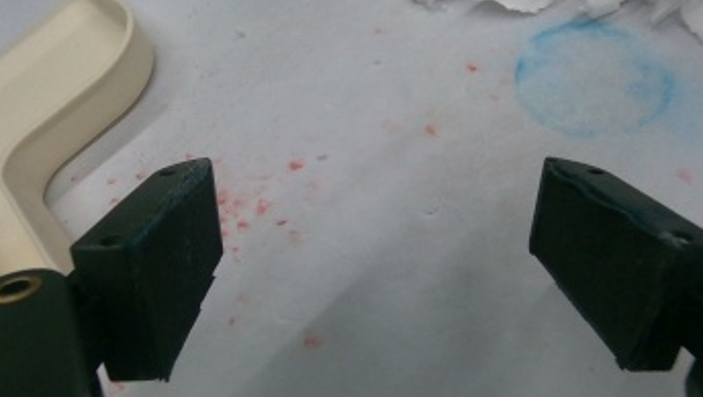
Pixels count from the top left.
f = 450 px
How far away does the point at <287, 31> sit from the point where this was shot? 0.184 m.
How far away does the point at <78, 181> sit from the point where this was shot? 0.167 m.
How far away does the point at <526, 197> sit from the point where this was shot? 0.125 m.
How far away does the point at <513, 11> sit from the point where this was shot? 0.162 m.
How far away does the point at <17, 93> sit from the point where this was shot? 0.200 m.
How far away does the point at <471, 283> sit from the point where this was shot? 0.116 m.
